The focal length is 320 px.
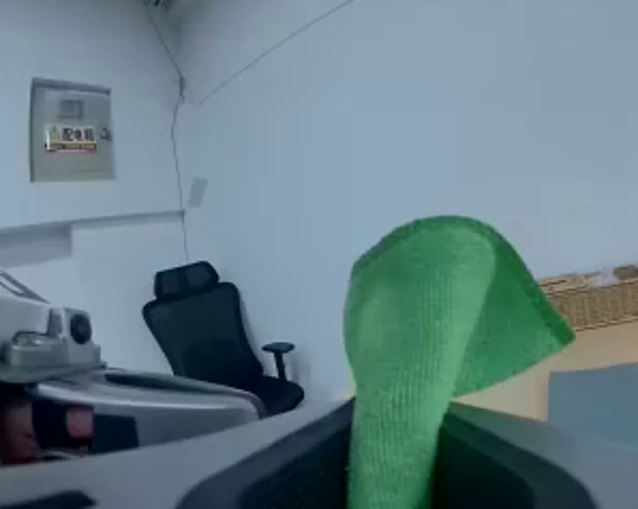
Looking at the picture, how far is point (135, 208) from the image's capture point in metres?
1.869

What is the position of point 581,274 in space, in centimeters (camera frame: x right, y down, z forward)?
(58.8, 5.3, 57.6)

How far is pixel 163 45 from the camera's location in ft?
6.827

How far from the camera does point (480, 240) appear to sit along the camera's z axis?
8.9 cm

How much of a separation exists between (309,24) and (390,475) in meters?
1.837

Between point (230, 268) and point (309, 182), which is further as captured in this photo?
point (230, 268)

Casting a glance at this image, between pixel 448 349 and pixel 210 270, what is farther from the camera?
pixel 210 270

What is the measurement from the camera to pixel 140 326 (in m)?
1.784

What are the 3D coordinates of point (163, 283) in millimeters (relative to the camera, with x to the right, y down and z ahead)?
(-868, 162, 1782)

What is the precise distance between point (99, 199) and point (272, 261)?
3.453 ft

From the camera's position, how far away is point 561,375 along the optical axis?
1.304 ft

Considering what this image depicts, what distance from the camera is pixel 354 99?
135.6cm

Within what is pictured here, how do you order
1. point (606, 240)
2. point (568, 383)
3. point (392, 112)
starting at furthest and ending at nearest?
point (392, 112), point (606, 240), point (568, 383)

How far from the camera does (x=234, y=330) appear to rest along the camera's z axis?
1.861 metres

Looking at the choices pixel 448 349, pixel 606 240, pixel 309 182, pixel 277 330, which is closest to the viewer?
pixel 448 349

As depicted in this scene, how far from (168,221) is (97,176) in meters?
0.499

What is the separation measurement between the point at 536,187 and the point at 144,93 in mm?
2354

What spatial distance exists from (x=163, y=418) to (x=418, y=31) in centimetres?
148.3

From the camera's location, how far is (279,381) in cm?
171.5

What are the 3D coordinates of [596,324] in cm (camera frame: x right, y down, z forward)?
(55.7, 15.3, 49.8)

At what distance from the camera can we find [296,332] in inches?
69.92

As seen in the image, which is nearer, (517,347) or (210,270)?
(517,347)

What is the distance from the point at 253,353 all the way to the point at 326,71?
1558 millimetres
